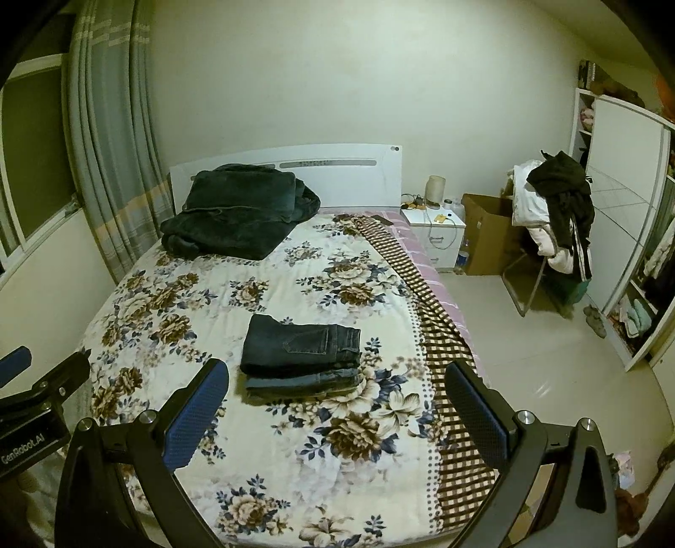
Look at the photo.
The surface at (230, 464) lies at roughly 45 cm from the camera.
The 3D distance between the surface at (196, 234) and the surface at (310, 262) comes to 55 cm.
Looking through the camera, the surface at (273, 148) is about 135 cm away.
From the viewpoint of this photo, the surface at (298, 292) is 91 cm away.
